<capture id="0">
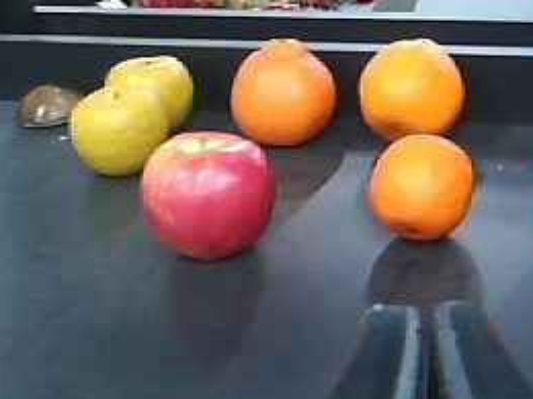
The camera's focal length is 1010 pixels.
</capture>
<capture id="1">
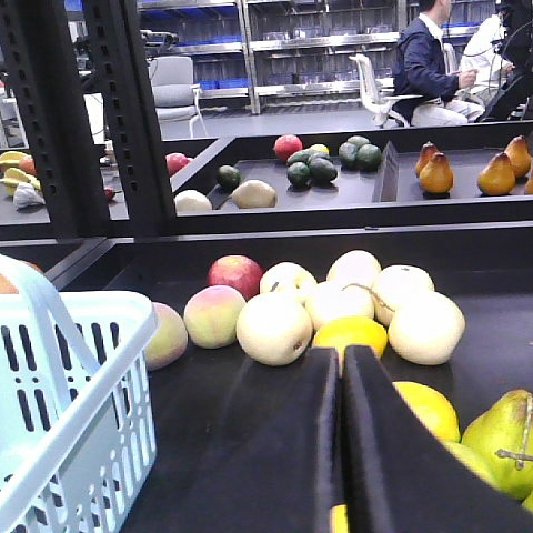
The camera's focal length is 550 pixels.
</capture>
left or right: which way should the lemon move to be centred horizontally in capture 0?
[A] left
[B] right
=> [B] right
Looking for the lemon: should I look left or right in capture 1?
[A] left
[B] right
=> [B] right
